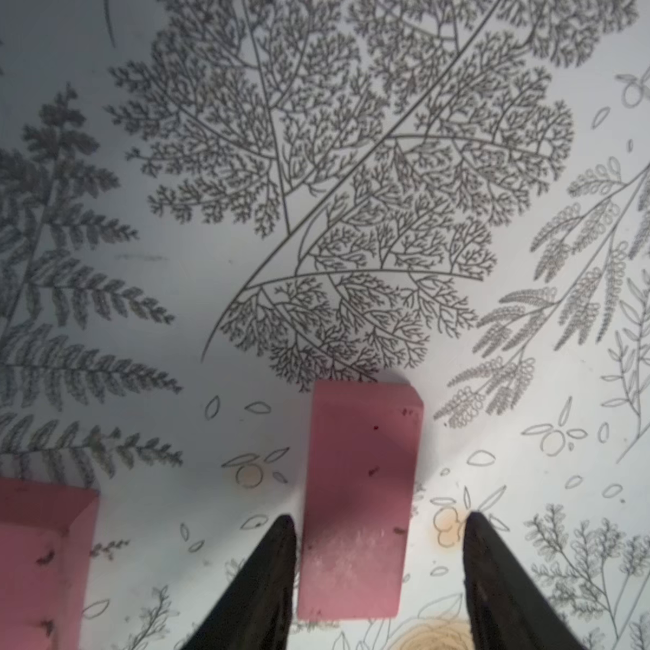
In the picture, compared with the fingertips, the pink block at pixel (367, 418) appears higher.
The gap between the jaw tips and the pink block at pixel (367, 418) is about 30 millimeters.
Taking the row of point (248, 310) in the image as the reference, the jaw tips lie below it.
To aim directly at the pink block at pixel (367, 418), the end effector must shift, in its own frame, up.
